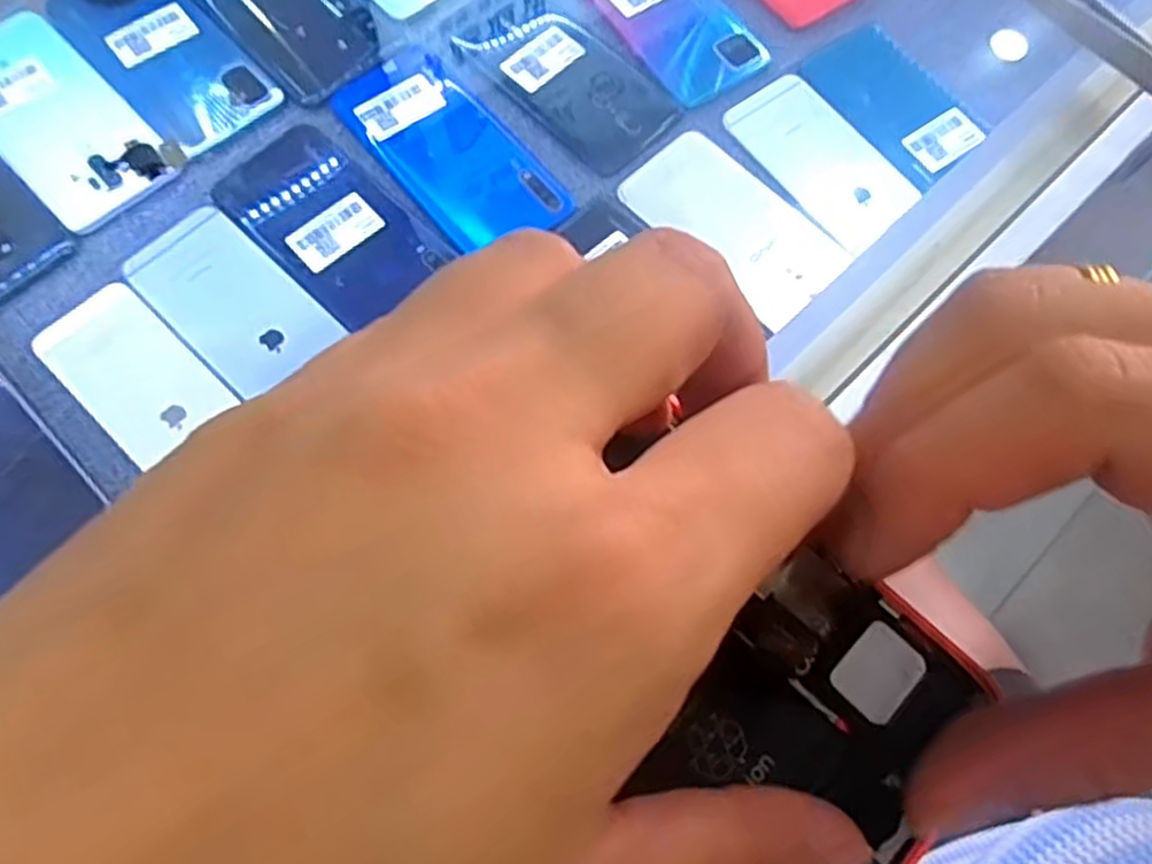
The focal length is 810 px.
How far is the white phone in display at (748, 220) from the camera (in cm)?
48.7
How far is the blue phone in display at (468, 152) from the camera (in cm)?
50.2
